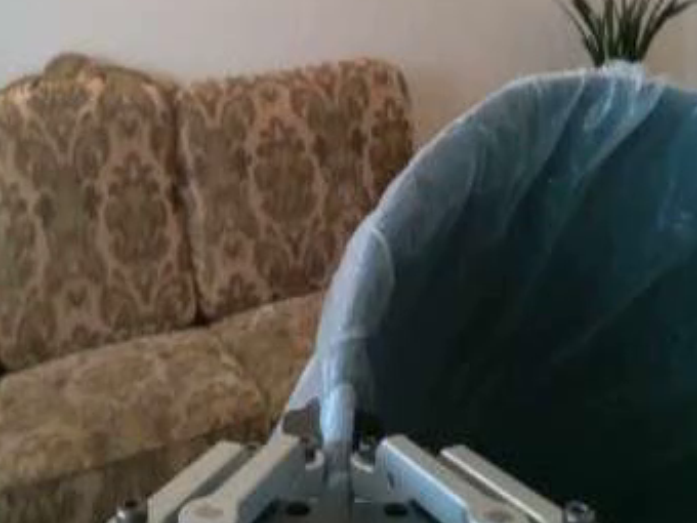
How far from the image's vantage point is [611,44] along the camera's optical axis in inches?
98.89

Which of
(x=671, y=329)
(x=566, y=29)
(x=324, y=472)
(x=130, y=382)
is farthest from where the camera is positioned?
(x=566, y=29)

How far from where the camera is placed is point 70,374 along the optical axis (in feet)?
5.09

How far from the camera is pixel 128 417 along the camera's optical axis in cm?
131.5

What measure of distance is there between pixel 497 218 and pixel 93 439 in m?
1.17

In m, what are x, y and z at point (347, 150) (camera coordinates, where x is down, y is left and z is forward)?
(-0.259, 0.008, 2.051)

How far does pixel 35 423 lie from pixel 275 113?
0.96 meters

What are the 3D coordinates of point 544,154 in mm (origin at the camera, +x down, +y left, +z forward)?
(-30, -72, 252)

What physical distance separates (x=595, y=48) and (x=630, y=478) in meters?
2.46

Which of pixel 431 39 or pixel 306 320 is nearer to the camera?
pixel 306 320

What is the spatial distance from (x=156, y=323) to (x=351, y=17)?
1.09 metres

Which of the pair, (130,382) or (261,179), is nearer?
(130,382)

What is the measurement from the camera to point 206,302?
1.89 m

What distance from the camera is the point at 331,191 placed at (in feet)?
6.65

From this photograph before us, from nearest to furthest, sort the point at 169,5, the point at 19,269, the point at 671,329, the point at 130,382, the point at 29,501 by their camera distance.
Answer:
the point at 671,329, the point at 29,501, the point at 130,382, the point at 19,269, the point at 169,5

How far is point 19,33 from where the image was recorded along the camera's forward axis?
6.285ft

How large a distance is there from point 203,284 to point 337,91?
605 mm

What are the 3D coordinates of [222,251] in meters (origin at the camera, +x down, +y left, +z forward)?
(-0.025, 0.367, 1.904)

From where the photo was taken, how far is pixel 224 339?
1763 millimetres

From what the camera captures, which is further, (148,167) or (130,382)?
(148,167)

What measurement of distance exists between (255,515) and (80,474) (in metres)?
1.18

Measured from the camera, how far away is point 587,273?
0.26 meters

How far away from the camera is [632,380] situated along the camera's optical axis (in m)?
0.27
